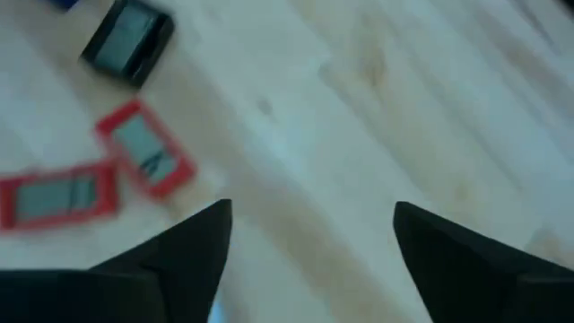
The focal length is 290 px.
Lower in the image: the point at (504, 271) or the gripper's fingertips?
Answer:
the point at (504, 271)
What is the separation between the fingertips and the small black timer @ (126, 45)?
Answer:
7.3 in
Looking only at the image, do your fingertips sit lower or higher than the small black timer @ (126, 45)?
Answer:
lower
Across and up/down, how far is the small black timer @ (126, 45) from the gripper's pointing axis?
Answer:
left by 4.9 in, up by 2.4 in
